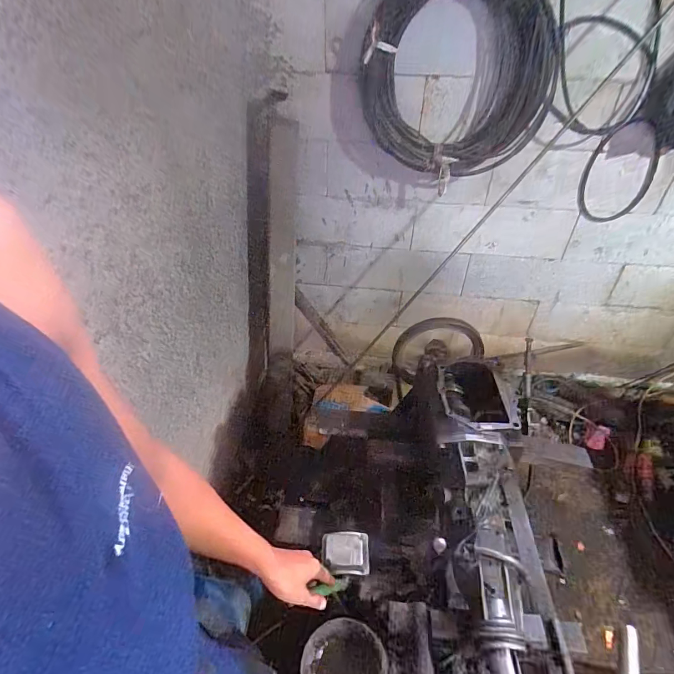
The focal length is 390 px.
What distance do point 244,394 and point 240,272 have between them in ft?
1.746

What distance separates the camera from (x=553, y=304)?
1.639 metres

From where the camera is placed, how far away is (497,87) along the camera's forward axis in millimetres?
1127

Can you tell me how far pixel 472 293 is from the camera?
5.510ft

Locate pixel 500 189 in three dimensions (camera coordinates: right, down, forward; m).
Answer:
(0.542, -0.490, 1.297)

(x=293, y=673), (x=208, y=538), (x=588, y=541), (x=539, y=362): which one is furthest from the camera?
(x=539, y=362)

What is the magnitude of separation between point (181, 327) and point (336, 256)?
2.631 ft

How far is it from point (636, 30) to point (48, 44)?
151.7cm

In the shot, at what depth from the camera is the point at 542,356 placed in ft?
5.497

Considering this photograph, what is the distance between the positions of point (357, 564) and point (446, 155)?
1.195 metres

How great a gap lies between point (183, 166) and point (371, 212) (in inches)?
28.61

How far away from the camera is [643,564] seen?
131.8 cm

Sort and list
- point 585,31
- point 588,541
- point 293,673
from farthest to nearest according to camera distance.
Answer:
point 588,541 → point 585,31 → point 293,673

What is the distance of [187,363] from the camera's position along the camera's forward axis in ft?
3.750

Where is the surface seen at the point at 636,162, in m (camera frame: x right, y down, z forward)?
(0.970, -0.566, 1.265)

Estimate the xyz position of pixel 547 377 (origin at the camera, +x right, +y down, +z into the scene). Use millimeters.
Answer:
(995, 191, 1834)

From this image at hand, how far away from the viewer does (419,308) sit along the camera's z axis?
5.859 ft

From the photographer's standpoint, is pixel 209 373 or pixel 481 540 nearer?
pixel 481 540

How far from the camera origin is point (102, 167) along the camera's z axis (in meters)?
0.738

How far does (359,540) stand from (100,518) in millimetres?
608

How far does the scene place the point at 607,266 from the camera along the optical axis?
4.926 feet

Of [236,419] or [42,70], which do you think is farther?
[236,419]

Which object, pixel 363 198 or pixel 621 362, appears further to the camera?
pixel 621 362
